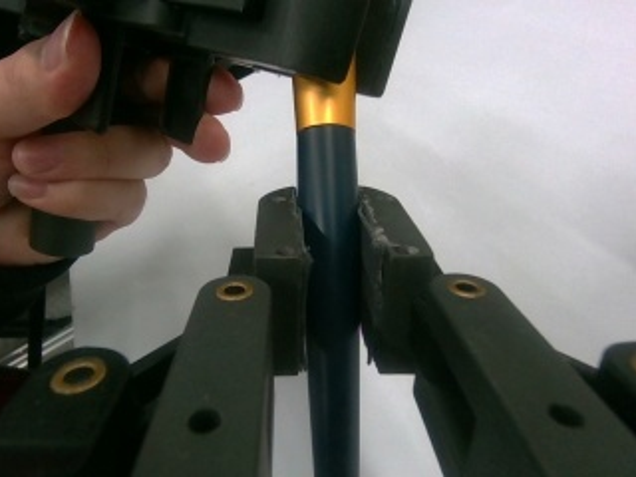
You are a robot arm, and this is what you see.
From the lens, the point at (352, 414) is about 10.0 cm away.
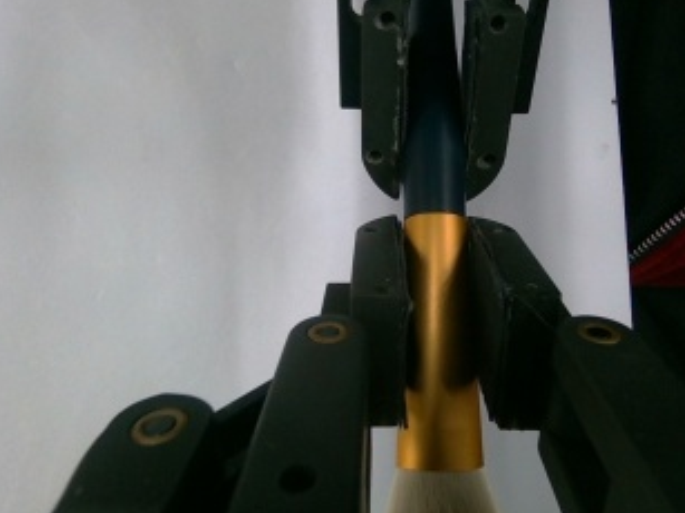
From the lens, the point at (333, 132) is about 18.0 cm away.
